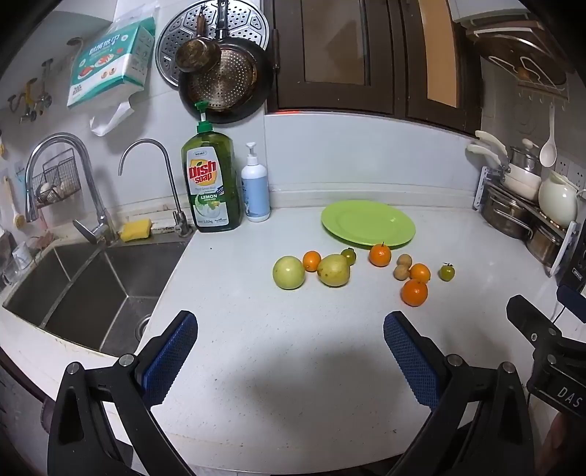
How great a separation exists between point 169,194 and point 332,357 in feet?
1.93

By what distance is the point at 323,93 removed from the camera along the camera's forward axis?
0.50 meters

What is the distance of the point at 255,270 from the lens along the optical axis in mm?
388

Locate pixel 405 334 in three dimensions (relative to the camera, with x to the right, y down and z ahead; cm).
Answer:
(5.0, 3.7, 8.3)

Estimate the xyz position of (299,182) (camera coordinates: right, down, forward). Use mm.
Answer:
(23, -175, 581)

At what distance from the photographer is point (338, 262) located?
12.82 inches

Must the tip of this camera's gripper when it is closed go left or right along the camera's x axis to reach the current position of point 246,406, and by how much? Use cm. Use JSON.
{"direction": "left", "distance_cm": 4.6}

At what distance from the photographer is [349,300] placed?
320 mm

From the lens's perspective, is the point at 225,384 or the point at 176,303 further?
the point at 176,303

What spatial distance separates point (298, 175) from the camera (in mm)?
570

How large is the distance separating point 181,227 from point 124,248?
0.697 ft

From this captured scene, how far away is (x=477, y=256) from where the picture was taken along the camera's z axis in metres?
0.39

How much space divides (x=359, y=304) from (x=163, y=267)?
1.686ft

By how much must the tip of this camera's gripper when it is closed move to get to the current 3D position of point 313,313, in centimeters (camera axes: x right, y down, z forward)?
(3.2, 5.6, 17.2)

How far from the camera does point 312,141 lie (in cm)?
51.8

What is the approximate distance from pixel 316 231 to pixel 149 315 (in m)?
0.54

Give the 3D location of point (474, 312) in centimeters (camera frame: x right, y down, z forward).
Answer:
(30.2, 10.5, 26.6)

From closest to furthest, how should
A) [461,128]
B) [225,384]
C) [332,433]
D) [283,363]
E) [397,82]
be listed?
1. [332,433]
2. [225,384]
3. [283,363]
4. [397,82]
5. [461,128]

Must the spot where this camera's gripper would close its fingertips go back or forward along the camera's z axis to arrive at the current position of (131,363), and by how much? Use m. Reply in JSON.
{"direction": "back", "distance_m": 0.070}

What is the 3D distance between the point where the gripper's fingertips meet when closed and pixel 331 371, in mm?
151

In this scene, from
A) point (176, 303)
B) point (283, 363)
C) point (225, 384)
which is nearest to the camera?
point (225, 384)

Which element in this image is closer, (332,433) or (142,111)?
(332,433)

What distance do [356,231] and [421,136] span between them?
363 millimetres

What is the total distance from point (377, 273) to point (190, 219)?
0.46 meters

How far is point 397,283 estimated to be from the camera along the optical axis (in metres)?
0.34

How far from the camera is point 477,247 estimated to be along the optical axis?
0.42 meters

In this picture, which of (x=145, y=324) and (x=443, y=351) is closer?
(x=443, y=351)
